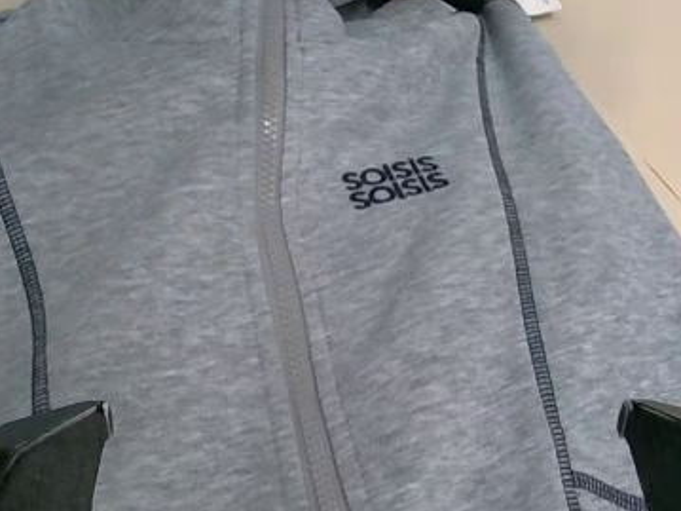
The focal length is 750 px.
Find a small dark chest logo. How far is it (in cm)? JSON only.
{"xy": [395, 189], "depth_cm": 30.1}
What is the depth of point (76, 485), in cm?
8.9
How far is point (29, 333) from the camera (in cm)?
24.9
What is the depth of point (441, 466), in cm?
24.0
